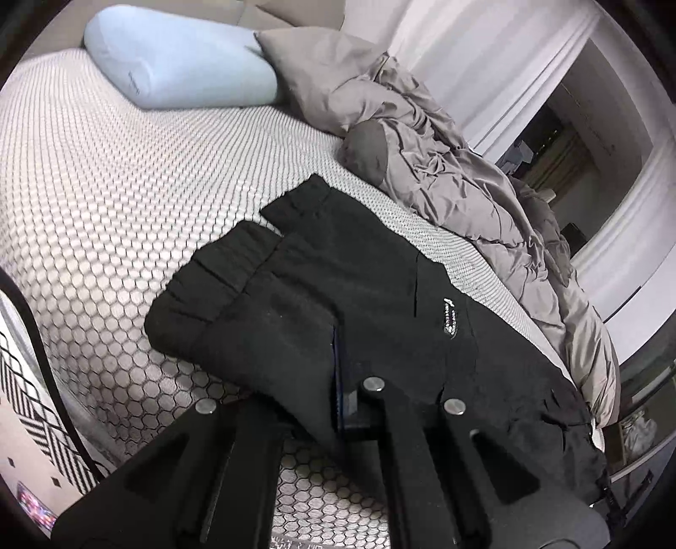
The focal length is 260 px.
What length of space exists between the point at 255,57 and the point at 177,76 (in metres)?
0.247

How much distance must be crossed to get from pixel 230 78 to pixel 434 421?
0.615m

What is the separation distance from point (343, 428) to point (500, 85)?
201.1 centimetres

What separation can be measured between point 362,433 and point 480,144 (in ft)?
6.346

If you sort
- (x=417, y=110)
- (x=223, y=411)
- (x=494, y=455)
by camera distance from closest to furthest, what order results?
1. (x=494, y=455)
2. (x=223, y=411)
3. (x=417, y=110)

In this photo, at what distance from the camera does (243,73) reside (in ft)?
1.407

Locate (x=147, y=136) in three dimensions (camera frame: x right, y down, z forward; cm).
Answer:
(-24.6, -18.0, 25.3)

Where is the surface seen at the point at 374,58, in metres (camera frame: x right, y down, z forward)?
(0.146, -0.698, 0.647)

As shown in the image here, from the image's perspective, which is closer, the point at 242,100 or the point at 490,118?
the point at 242,100

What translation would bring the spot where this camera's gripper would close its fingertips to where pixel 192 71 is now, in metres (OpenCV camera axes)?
(-0.249, -0.393, 0.189)

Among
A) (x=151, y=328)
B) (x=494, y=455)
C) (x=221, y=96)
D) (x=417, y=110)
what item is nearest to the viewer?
(x=494, y=455)

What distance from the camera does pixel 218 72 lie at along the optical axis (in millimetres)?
372

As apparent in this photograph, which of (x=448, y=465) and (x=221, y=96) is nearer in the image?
(x=448, y=465)

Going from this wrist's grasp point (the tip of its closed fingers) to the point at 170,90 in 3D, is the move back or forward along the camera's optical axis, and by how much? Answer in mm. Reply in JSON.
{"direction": "forward", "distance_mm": 177}

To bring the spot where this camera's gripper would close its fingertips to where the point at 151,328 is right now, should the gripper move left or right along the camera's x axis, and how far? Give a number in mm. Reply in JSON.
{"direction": "left", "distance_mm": 100}

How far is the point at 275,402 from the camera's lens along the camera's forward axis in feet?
0.257

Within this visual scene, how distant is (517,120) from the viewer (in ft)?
3.998

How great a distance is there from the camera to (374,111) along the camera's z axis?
0.634m

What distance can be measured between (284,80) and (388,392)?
0.717 m

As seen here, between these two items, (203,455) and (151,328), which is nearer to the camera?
(203,455)

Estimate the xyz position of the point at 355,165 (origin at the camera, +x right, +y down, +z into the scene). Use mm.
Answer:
(53, -228, 540)

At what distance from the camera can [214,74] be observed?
36.9 cm

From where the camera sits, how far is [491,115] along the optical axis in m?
1.276

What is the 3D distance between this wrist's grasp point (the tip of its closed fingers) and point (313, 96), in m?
0.641

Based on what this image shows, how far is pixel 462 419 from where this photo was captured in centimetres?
6.2

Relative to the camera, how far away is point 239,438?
5.7cm

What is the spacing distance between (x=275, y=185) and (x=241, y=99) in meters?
0.341
